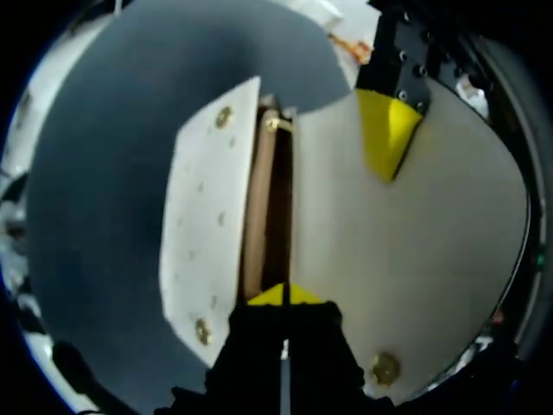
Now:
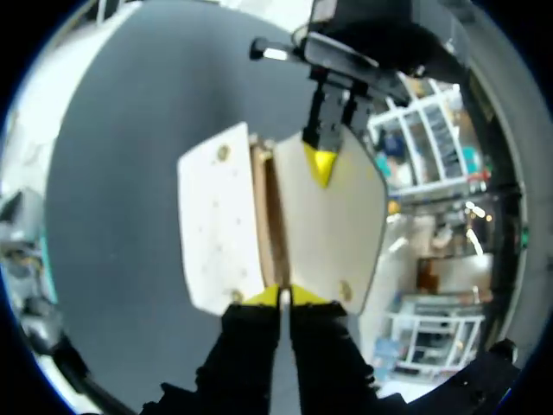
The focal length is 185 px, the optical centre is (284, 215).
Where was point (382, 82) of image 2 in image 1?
moved
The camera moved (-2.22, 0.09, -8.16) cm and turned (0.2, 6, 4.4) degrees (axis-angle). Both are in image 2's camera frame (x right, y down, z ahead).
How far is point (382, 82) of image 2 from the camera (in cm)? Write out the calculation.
Match in image 1: it moved, so can't triangulate
Estimated depth: about 9.7 cm
